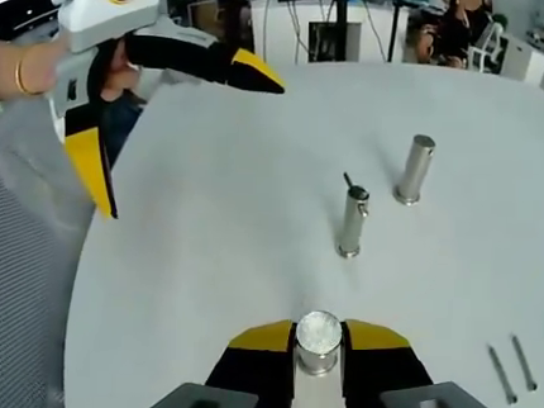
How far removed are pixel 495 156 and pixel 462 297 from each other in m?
0.23

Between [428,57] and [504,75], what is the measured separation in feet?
5.15

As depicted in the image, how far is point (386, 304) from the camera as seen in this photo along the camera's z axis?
16.4cm

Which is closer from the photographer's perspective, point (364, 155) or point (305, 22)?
point (364, 155)

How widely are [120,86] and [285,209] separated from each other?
0.593 feet

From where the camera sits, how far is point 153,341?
0.529 ft

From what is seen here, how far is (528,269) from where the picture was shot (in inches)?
6.02

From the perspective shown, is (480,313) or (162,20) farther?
(162,20)

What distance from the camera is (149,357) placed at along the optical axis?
0.15m

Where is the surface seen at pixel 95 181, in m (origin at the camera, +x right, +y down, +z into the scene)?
(-0.112, -0.013, 0.142)

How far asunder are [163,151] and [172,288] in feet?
0.63

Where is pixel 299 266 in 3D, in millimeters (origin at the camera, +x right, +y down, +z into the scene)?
(20, 46, 194)

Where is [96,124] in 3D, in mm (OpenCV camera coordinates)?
(-105, -45, 129)

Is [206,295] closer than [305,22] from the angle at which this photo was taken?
Yes

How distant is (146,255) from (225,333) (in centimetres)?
10.1

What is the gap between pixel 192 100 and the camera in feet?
1.36

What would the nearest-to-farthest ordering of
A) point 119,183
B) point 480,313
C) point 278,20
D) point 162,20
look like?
point 480,313 < point 162,20 < point 119,183 < point 278,20

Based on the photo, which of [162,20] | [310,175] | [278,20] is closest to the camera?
[162,20]

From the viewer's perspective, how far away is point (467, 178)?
9.40 inches

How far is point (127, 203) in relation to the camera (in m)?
0.26

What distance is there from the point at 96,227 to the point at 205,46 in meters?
0.21

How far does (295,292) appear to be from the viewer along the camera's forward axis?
0.18m

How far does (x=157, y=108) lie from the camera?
41.7 cm
